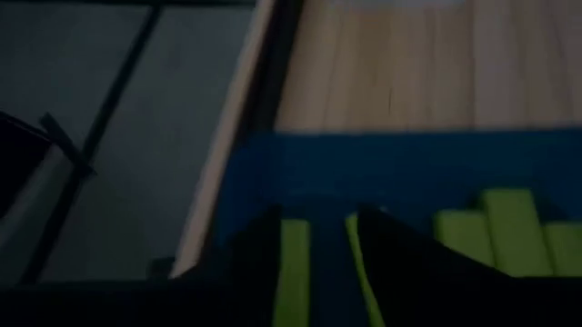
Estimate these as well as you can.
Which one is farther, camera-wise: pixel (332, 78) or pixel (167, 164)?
Pixel (167, 164)

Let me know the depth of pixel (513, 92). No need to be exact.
18 centimetres

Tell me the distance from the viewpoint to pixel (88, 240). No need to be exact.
111 centimetres

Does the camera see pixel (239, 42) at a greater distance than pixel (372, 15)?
Yes

